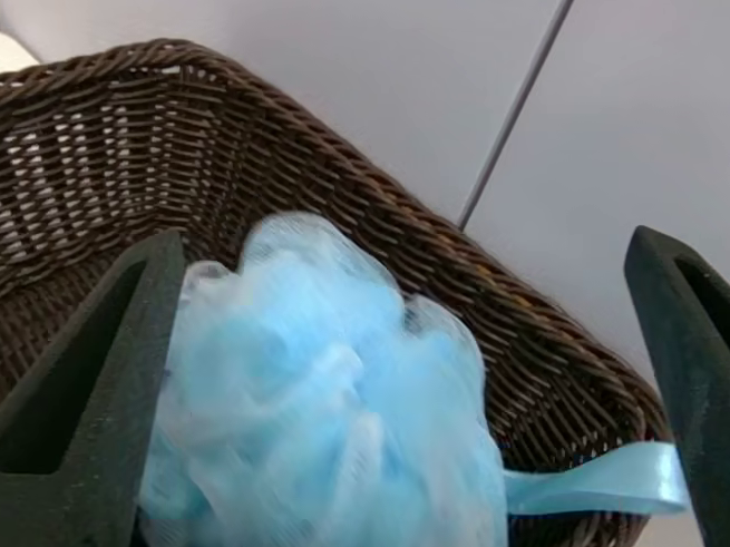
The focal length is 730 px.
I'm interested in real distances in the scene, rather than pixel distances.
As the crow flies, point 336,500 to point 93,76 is 23 cm.
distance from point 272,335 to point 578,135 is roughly 13 cm
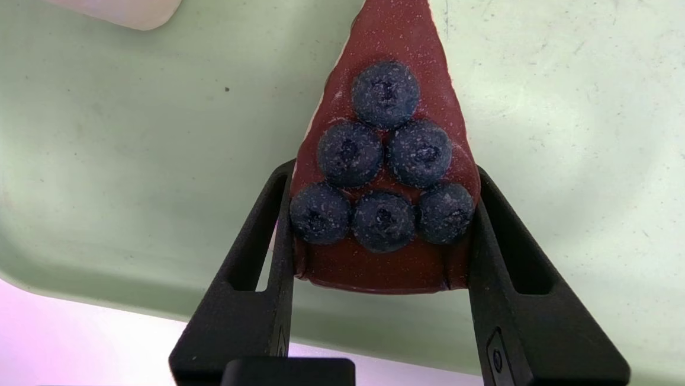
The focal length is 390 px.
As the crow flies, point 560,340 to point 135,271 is 15 cm.
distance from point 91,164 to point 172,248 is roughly 4 cm
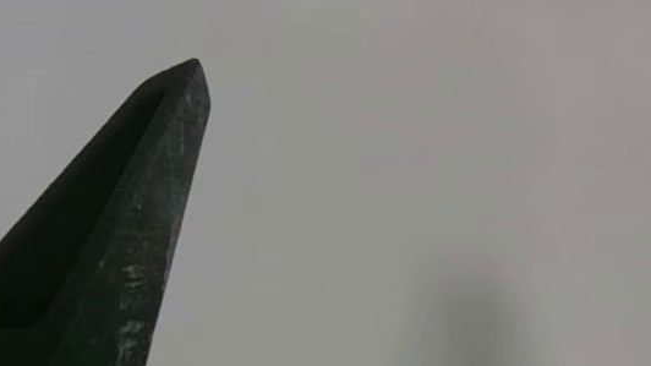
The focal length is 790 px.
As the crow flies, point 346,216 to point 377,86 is 5 cm.
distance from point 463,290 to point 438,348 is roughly 2 cm
